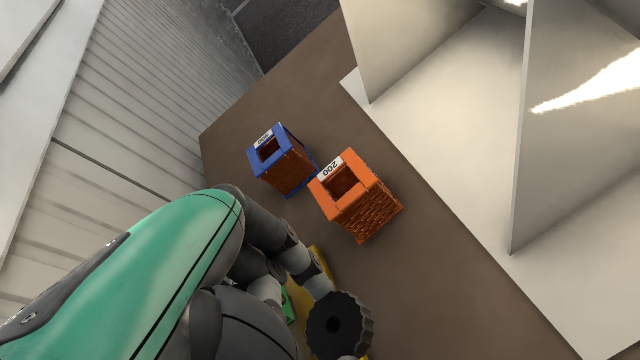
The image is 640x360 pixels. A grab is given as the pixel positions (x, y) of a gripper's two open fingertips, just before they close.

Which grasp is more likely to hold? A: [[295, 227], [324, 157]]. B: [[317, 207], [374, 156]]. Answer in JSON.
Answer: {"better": "B", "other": "misses"}

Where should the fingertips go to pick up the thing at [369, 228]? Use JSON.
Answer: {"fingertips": [[326, 221], [385, 168]]}

